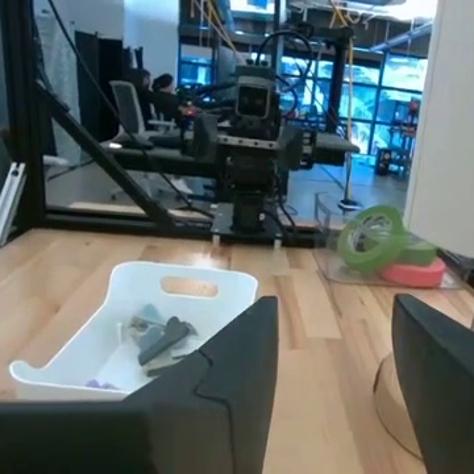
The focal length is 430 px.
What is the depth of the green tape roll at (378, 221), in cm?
71.0
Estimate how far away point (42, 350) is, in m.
0.399
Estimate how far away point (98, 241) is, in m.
0.686
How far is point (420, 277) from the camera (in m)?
0.654
